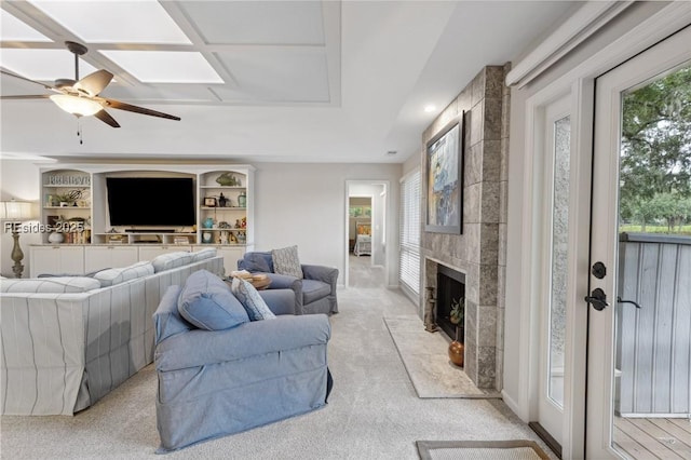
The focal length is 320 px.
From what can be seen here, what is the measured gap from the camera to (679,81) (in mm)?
1234

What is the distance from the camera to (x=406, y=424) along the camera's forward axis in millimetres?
2002

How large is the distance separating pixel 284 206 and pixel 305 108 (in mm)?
2583

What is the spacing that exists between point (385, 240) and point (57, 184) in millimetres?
5996

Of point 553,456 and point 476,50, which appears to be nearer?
point 553,456

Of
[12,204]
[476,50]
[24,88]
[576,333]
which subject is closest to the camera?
[576,333]

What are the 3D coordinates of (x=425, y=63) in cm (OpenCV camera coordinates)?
(56, -116, 225)

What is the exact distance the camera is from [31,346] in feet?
6.82

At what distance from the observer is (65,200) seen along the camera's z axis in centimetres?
582

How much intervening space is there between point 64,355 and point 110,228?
467 centimetres

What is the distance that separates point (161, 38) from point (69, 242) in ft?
16.7

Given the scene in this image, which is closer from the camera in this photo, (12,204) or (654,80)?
(654,80)

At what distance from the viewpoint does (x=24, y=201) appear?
5852 mm

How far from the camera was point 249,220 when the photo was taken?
5828 mm

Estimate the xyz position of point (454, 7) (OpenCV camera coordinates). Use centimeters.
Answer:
(55, -112, 163)

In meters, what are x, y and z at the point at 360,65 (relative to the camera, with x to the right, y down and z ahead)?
(0.12, -1.31, 2.59)

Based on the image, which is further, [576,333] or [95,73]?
[95,73]

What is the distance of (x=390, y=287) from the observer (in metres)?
6.14

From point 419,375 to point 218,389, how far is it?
154 cm

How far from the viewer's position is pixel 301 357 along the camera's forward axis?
6.84 feet

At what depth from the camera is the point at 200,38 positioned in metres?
2.41

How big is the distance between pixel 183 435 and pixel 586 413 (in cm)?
211

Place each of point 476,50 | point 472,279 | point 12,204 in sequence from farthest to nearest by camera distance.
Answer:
point 12,204
point 472,279
point 476,50
